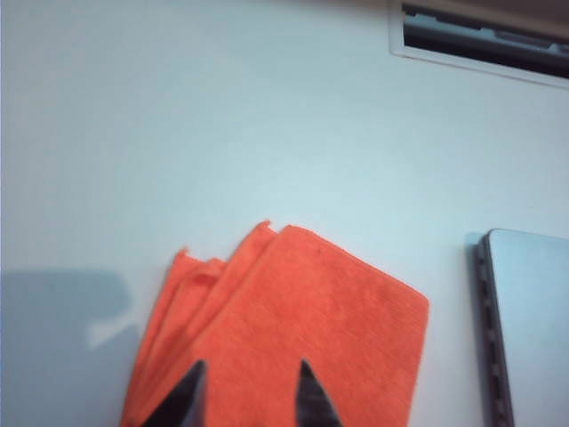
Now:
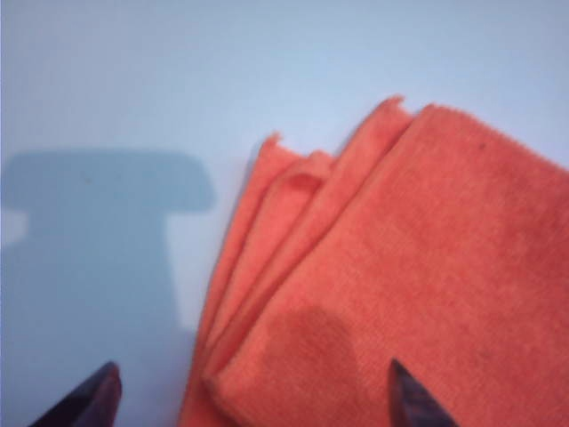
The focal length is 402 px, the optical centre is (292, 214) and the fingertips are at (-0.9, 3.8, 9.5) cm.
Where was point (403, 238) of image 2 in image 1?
[267, 314]
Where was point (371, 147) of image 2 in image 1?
[249, 254]
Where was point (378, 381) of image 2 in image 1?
[249, 415]
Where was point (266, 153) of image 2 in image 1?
[178, 261]
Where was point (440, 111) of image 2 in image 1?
[293, 230]
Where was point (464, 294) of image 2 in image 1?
[306, 350]
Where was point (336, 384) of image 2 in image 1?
[221, 418]
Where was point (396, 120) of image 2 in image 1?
[265, 236]
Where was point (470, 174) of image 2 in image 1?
[311, 270]
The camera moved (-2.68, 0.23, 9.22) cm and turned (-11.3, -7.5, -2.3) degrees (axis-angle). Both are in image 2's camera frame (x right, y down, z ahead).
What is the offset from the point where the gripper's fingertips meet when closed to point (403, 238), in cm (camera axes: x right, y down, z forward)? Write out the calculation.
Same point in image 1: (267, 314)
Lens distortion: small
With the camera's turn undone = (267, 314) rotated by (11.3, 7.5, 2.3) degrees = (317, 233)
Shift in x = 317 - 403 = -86 px
Pixels from centre = 317 - 292 = 25 px
Depth = (focal length * move right - pixels from centre * move ahead) / shift = (402 * (-2.68) - 25 * 9.22) / (-86) = (-1077.36 - 230.5) / (-86) = -1307.86 / (-86) = 15.2 cm
Right of the camera = (x - centre x) * depth / focal length = (403 - 292) * 15.2 / 402 = 4.2 cm
Down from the camera = (y - centre y) * depth / focal length = (238 - 214) * 15.2 / 402 = 0.9 cm
Offset = (right, down, depth) - fingertips = (4.2, 0.9, 15.2) - (-0.9, 3.8, 9.5) = (5.1, -2.9, 5.7) cm
Would closing now pinch that exact spot? no
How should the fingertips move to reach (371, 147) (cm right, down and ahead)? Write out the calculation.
Same point in image 1: (249, 254)
Lens distortion: small
With the camera's turn undone = (249, 254) rotated by (11.3, 7.5, 2.3) degrees = (302, 174)
Shift in x = 302 - 371 = -69 px
Pixels from centre = 302 - 292 = 10 px
Depth = (focal length * move right - pixels from centre * move ahead) / shift = (402 * (-2.68) - 10 * 9.22) / (-69) = (-1077.36 - 92.2) / (-69) = -1169.56 / (-69) = 17.0 cm
Right of the camera = (x - centre x) * depth / focal length = (371 - 292) * 17.0 / 402 = 3.3 cm
Down from the camera = (y - centre y) * depth / focal length = (147 - 214) * 17.0 / 402 = -2.8 cm
Offset = (right, down, depth) - fingertips = (3.3, -2.8, 17.0) - (-0.9, 3.8, 9.5) = (4.2, -6.6, 7.5) cm
Would closing now pinch that exact spot? no
